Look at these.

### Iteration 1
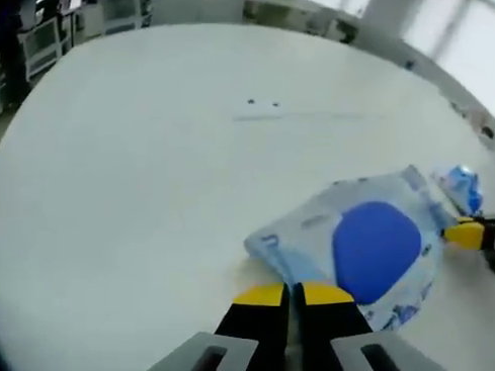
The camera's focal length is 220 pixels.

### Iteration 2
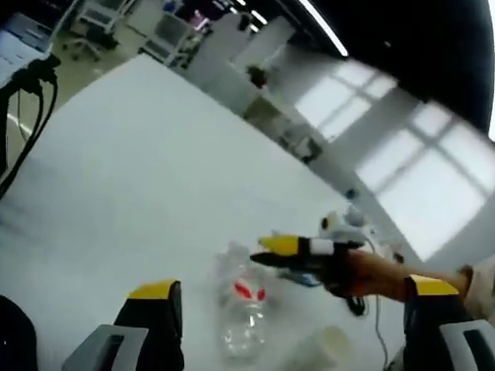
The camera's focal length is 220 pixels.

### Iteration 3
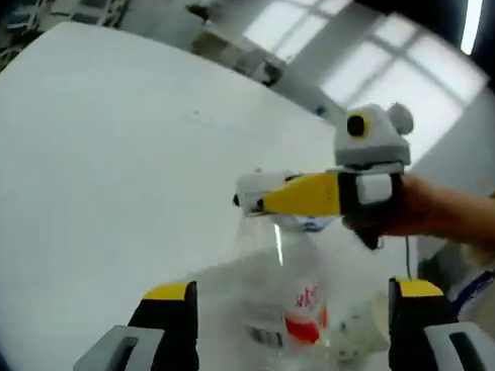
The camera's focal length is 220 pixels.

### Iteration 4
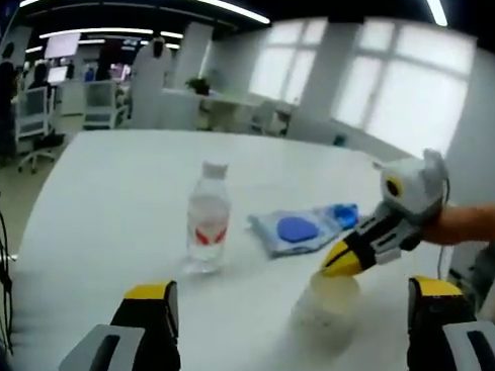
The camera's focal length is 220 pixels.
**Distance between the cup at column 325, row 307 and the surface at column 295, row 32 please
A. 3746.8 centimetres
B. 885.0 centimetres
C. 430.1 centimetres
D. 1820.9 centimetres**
C. 430.1 centimetres

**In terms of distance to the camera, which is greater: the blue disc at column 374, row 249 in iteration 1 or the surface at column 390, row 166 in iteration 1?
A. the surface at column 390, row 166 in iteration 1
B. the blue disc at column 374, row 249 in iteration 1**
A. the surface at column 390, row 166 in iteration 1

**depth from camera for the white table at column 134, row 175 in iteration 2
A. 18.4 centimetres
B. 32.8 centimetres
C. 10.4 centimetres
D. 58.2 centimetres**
B. 32.8 centimetres

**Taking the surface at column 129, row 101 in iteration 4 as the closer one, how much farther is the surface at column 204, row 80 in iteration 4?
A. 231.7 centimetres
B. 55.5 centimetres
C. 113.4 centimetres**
C. 113.4 centimetres

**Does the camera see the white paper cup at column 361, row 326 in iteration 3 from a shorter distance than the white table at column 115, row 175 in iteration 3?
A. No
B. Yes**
B. Yes

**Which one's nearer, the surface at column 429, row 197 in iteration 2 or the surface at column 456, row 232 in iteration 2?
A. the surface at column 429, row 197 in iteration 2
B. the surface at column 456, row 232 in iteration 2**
B. the surface at column 456, row 232 in iteration 2

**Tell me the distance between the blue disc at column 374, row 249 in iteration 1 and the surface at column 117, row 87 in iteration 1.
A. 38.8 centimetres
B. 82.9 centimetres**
A. 38.8 centimetres

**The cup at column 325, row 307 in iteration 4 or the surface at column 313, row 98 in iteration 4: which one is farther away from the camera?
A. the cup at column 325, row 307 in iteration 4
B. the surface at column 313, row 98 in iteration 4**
B. the surface at column 313, row 98 in iteration 4

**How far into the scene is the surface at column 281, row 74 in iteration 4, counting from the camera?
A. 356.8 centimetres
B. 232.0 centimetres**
A. 356.8 centimetres

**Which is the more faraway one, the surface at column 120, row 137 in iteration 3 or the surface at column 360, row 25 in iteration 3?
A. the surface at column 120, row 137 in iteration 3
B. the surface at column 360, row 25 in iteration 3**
B. the surface at column 360, row 25 in iteration 3

